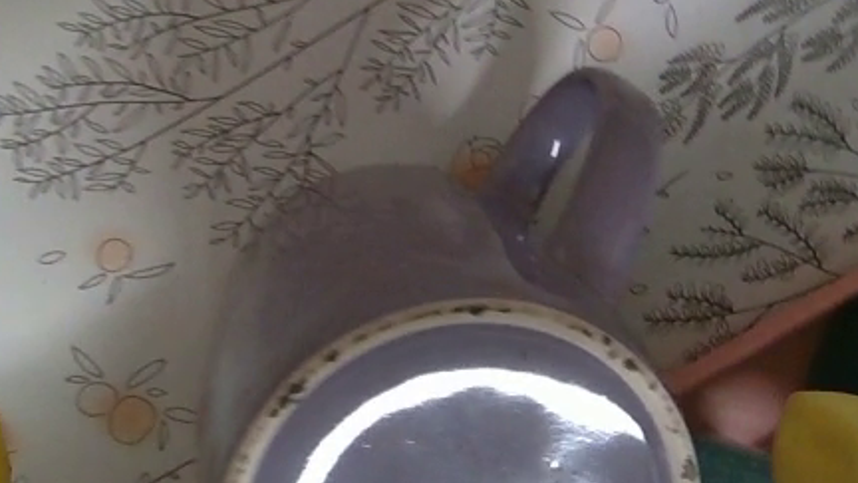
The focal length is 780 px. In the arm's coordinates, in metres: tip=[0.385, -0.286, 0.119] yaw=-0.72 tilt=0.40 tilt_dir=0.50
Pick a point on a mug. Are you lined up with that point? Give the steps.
Mug: pixel (443, 438)
Going straight down, the gripper lands at: (373, 388)
Gap right in the image ~ 0.010 m
Gap up in the image ~ -0.008 m
Image right, in the arm's axes = (cos(yaw), sin(yaw)) = (cos(-0.72), sin(-0.72)) = (0.752, -0.659)
Image up, in the arm's axes = (-sin(yaw), cos(yaw)) = (0.659, 0.752)
Move = gap right * image right + gap up * image up = 0.010 * (0.752, -0.659) + (-0.008) * (0.659, 0.752) = (0.002, -0.013) m
Target = tip + move = (0.385, -0.286) + (0.002, -0.013) = (0.387, -0.299) m
Length of the move = sqrt(0.002**2 + (-0.013)**2) = 0.013 m
Lined up (within 0.02 m)? 0.013 < 0.02, so yes
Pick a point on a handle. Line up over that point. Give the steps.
Handle: pixel (590, 108)
Going straight down, the gripper lands at: (373, 388)
Gap right in the image ~ 0.050 m
Gap up in the image ~ 0.037 m
Image right, in the arm's axes = (cos(yaw), sin(yaw)) = (cos(-0.72), sin(-0.72)) = (0.752, -0.659)
Image up, in the arm's axes = (-sin(yaw), cos(yaw)) = (0.659, 0.752)
Move = gap right * image right + gap up * image up = 0.050 * (0.752, -0.659) + 0.037 * (0.659, 0.752) = (0.062, -0.005) m
Target = tip + move = (0.385, -0.286) + (0.062, -0.005) = (0.447, -0.291) m
Length of the move = sqrt(0.062**2 + (-0.005)**2) = 0.062 m
Lined up already (within 0.02 m)? 0.062 >= 0.02, so no
